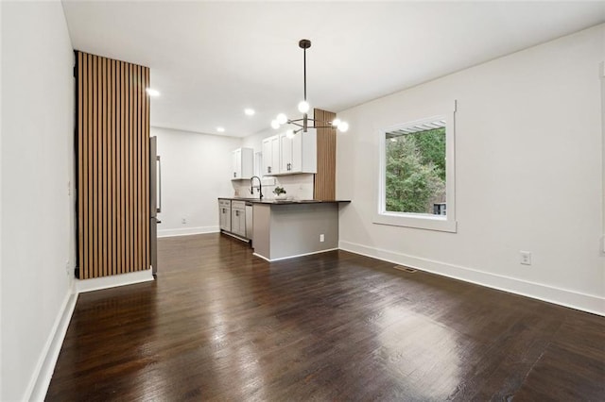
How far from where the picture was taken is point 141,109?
337cm

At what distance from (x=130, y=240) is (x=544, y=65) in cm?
503

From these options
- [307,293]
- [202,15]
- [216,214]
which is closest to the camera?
[202,15]

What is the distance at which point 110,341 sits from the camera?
6.63 ft

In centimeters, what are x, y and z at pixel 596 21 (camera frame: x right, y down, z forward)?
(268, -164, 247)

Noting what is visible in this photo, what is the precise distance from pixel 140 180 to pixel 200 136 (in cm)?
429

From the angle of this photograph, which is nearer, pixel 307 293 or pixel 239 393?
pixel 239 393

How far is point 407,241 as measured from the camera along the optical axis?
4129mm

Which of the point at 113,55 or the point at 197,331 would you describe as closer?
the point at 197,331

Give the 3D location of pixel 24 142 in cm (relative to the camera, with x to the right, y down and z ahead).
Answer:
(-142, -30, 138)

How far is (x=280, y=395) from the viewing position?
149cm

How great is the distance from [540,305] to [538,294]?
211mm

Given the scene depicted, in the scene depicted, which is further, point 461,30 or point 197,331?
point 461,30

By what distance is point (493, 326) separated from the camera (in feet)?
7.54

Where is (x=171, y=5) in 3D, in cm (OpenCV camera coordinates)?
(-110, -165, 229)

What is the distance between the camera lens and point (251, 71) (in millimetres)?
3535

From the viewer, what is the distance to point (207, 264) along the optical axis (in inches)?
163

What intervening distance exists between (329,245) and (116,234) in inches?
133

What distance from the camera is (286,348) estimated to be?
6.37 feet

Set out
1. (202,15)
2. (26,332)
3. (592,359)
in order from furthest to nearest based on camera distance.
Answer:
(202,15)
(592,359)
(26,332)

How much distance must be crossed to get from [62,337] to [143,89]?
2810mm

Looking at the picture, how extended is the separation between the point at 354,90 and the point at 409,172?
1.56 meters

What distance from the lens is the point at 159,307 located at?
263 cm
